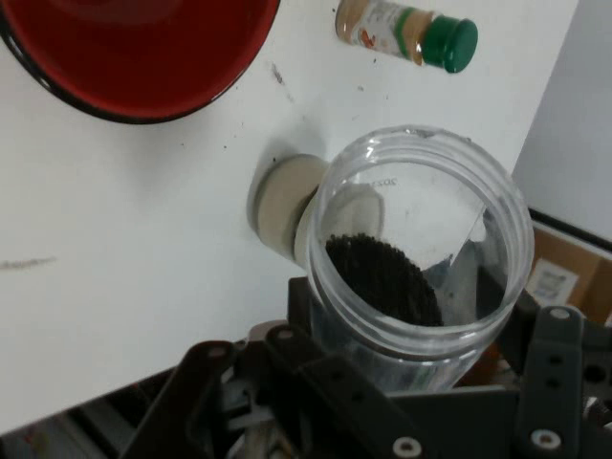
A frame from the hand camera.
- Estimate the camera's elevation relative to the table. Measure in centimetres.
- 28.7 cm
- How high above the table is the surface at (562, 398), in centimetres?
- 27.6 cm
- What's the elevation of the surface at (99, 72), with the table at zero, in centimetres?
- 4.4 cm
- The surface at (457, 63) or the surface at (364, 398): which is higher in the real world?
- the surface at (364, 398)
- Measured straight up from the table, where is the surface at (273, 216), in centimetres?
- 3.1 cm
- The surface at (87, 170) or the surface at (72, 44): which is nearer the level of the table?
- the surface at (87, 170)
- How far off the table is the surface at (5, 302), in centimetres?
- 0.0 cm
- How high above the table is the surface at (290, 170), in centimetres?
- 2.2 cm
